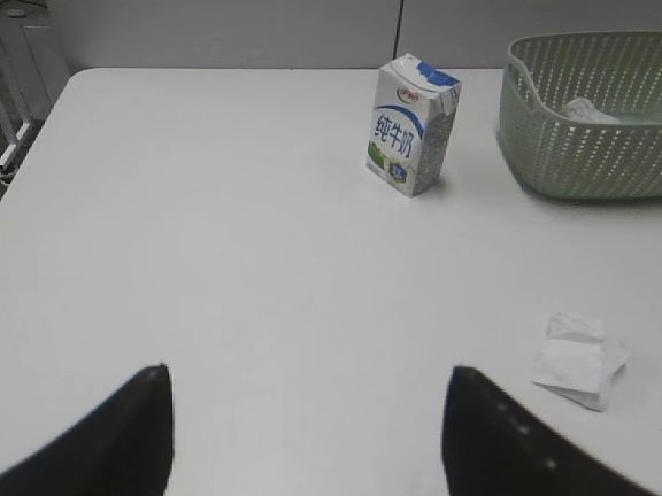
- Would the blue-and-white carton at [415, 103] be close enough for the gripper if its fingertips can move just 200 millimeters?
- no
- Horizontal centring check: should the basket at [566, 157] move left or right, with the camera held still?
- left
